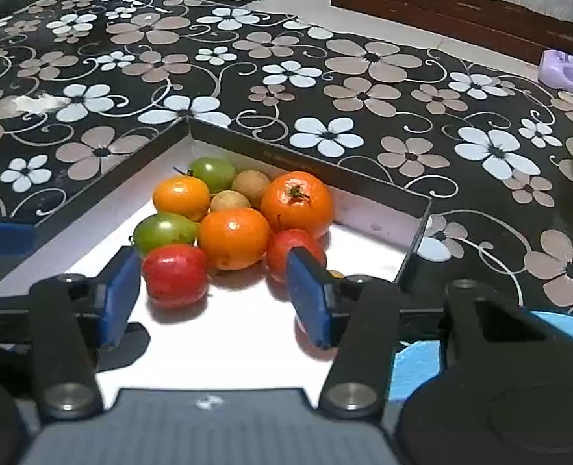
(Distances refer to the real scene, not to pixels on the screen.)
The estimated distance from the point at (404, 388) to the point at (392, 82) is 325 millimeters.
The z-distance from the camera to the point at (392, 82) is 443 millimeters.
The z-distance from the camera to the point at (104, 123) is 379 millimeters.
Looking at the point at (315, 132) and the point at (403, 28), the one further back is the point at (403, 28).
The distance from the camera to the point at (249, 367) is 231 millimeters.
